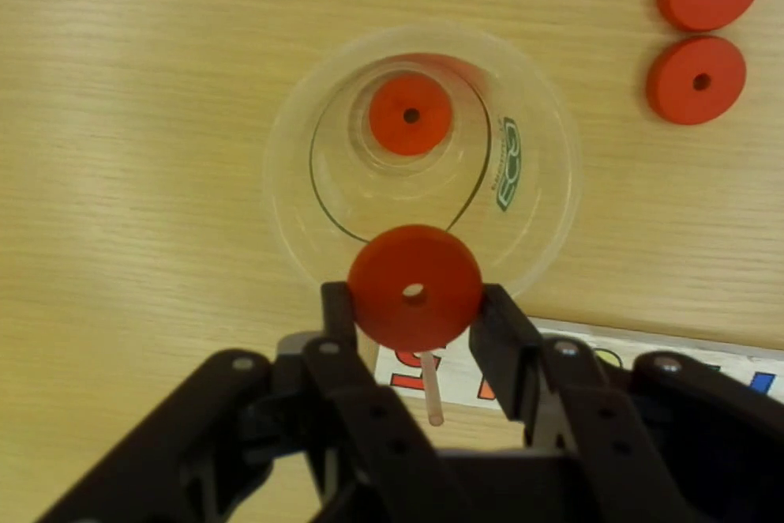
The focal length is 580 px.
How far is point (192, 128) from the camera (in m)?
0.283
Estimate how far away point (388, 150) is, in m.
0.269
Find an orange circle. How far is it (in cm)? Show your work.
Location: (414, 259)
Edges: (402, 227), (430, 349)
Apparent size = √((430 - 402)² + (349 - 227)²) = 125 px
Real size ≈ 3.7 cm
Depth = focal length · real size / apparent size = 580 · 3.7 / 125 = 17.2 cm
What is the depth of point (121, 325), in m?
0.330
